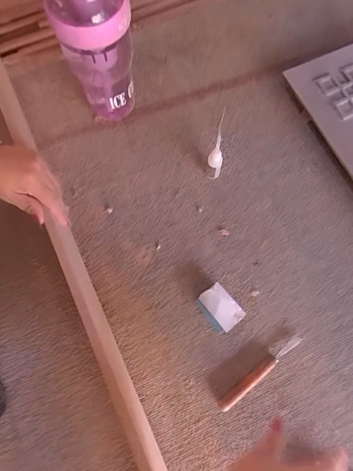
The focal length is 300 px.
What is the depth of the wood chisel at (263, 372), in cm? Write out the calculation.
Edges: (220, 409), (299, 336)
Real span ≈ 15.8 cm
Apparent span = √((299 - 220)² + (409 - 336)²) = 108 px
Depth = focal length · real span / apparent span = 300 · 15.8 / 108 = 43.9 cm
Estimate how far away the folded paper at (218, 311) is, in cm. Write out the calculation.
Edges: (204, 291), (234, 327)
Real span ≈ 7.1 cm
Apparent span = √((234 - 204)² + (327 - 291)²) = 47 px
Depth = focal length · real span / apparent span = 300 · 7.1 / 47 = 45.3 cm
